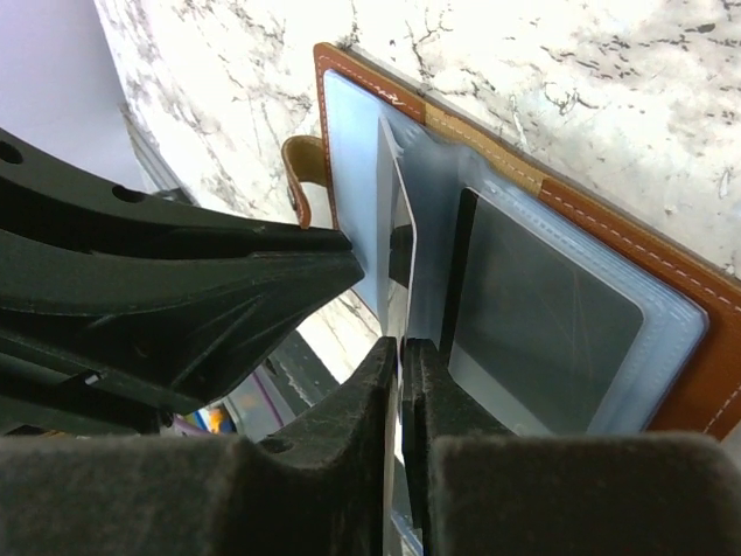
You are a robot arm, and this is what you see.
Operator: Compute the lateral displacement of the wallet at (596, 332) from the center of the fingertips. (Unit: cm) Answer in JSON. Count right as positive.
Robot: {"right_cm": 4.3}
